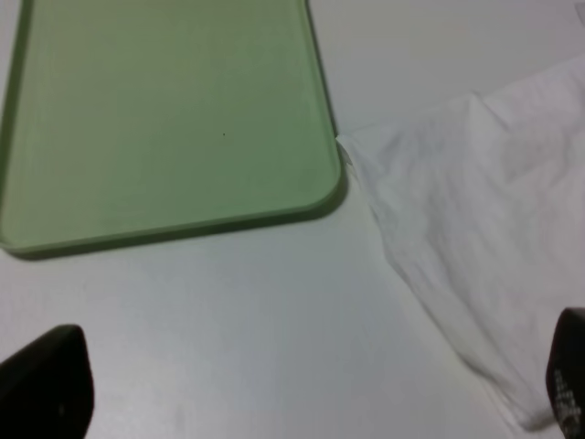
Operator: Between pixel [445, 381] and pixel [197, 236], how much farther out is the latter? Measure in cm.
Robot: ~5.5 cm
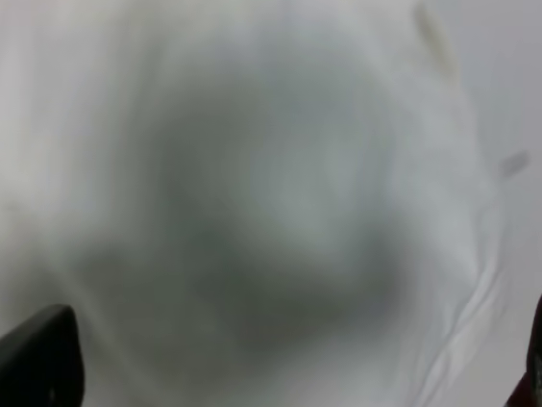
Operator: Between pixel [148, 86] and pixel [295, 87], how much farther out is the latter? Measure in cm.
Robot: ~3.9 cm
